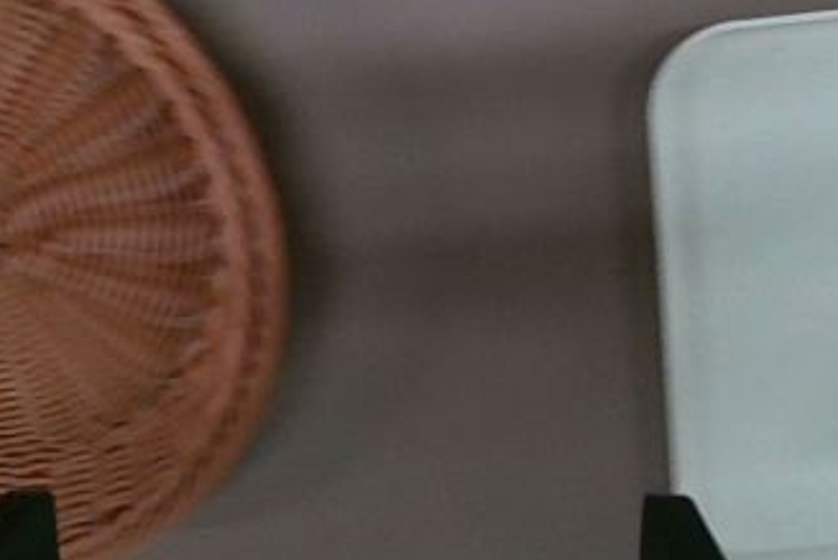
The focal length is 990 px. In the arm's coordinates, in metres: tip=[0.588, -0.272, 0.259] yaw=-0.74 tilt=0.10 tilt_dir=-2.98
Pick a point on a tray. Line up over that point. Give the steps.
Tray: pixel (808, 331)
Spot straight below the gripper: (437, 160)
Error right in the picture ~ 0.159 m
Error up in the picture ~ -0.077 m
Picture right, in the arm's axes = (cos(yaw), sin(yaw)) = (cos(-0.74), sin(-0.74)) = (0.738, -0.674)
Picture up, in the arm's axes = (-sin(yaw), cos(yaw)) = (0.674, 0.738)
Move = error right * picture right + error up * picture up = 0.159 * (0.738, -0.674) + (-0.077) * (0.674, 0.738) = (0.065, -0.164) m
Target = tip + move = (0.588, -0.272) + (0.065, -0.164) = (0.653, -0.436) m
Distance to move = sqrt(0.065**2 + (-0.164)**2) = 0.176 m
Lined up already (within 0.02 m)? 0.176 >= 0.02, so no
